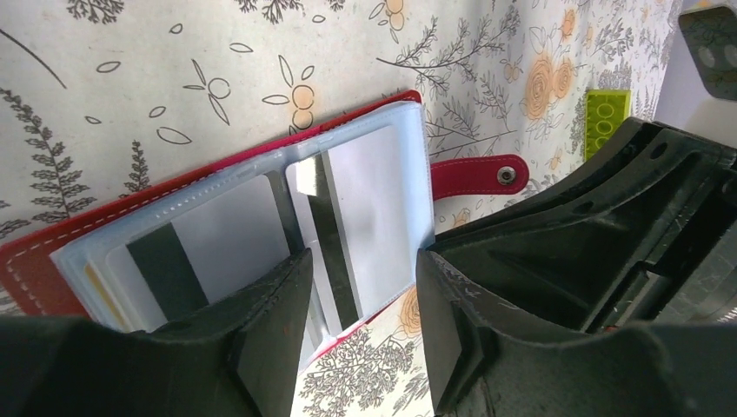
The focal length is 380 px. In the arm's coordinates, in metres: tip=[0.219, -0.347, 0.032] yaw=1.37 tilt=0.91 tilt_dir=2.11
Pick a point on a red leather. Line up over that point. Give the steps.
Red leather: at (31, 280)
Spot straight below the gripper: (337, 246)
Error right in the picture: about -0.096 m
Error up in the picture: about 0.017 m, after correcting for the viewing angle (in raw pixels, the point is below the landing spot)
Picture right, in the arm's axes = (cos(yaw), sin(yaw)) = (cos(1.37), sin(1.37)) = (0.199, 0.980)
Picture up, in the arm's axes = (-sin(yaw), cos(yaw)) = (-0.980, 0.199)
Move = error right * picture right + error up * picture up = -0.096 * (0.199, 0.980) + 0.017 * (-0.980, 0.199) = (-0.036, -0.091) m
Goal = tip + move = (0.219, -0.347) + (-0.036, -0.091) = (0.183, -0.438) m
Length of the move = sqrt((-0.036)^2 + (-0.091)^2) = 0.098 m
Lined up before the move (within 0.02 m)? 0.098 >= 0.02, so no
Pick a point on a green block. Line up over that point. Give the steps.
Green block: at (607, 102)
Spot straight below the gripper: (337, 246)
Error right in the picture: about 0.288 m
Error up in the picture: about 0.056 m
Picture right, in the arm's axes = (cos(yaw), sin(yaw)) = (cos(1.37), sin(1.37)) = (0.199, 0.980)
Picture up, in the arm's axes = (-sin(yaw), cos(yaw)) = (-0.980, 0.199)
Move = error right * picture right + error up * picture up = 0.288 * (0.199, 0.980) + 0.056 * (-0.980, 0.199) = (0.002, 0.293) m
Goal = tip + move = (0.219, -0.347) + (0.002, 0.293) = (0.221, -0.054) m
Length of the move = sqrt(0.002^2 + 0.293^2) = 0.293 m
Lined up before the move (within 0.02 m)? 0.293 >= 0.02, so no
